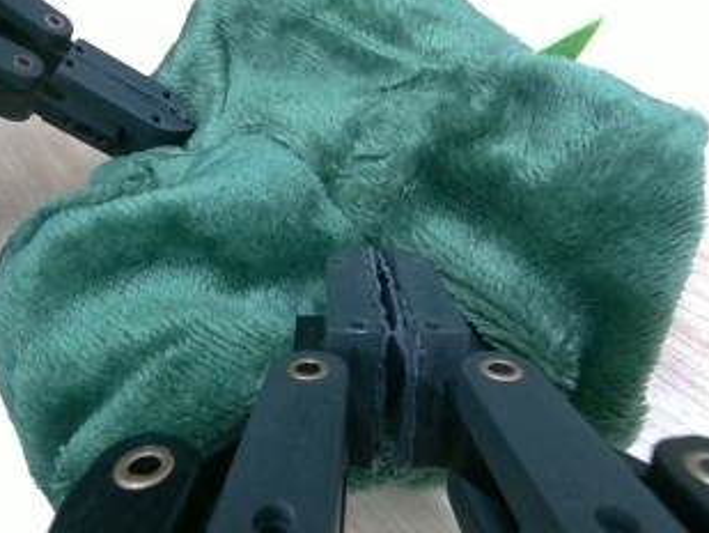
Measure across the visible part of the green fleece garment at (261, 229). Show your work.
Physical size ≈ 13.1 cm
Edges: (1, 256), (699, 185)
Apparent size = sqrt((699 - 1)^2 + (256 - 185)^2) = 702 px
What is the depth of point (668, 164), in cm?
8.4
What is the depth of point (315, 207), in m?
0.102
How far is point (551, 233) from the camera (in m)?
0.106
